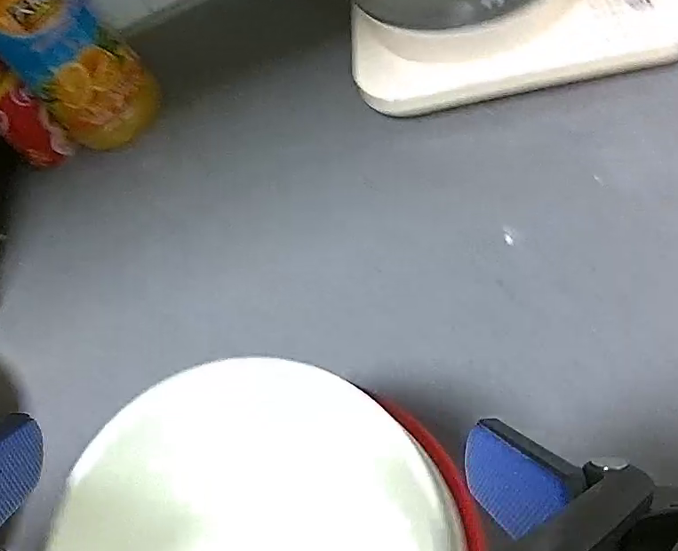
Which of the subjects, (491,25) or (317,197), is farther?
(317,197)

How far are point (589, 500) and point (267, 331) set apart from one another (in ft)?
0.96

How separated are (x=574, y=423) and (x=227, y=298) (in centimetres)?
21.2

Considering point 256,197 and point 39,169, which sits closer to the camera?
point 256,197

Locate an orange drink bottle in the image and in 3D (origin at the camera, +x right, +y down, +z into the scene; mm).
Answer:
(27, 3), at (-206, -187, 383)

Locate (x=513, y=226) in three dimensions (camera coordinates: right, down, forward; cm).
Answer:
(9.4, -2.6, 34.5)

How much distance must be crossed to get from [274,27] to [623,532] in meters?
0.49

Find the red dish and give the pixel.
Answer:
(442, 466)

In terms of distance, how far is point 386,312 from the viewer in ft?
1.14

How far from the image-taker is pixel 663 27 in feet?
1.13

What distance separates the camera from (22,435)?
114 mm

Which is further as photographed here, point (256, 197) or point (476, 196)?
point (256, 197)

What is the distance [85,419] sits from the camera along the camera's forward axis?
38.1cm

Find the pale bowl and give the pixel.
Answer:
(251, 492)

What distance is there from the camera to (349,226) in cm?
38.2

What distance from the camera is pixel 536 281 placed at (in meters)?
0.33

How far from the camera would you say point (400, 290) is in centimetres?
35.0

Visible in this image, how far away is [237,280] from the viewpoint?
0.39 metres

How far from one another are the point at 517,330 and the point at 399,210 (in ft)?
0.33

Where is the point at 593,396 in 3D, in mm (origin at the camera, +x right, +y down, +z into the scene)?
(120, 56, 288)
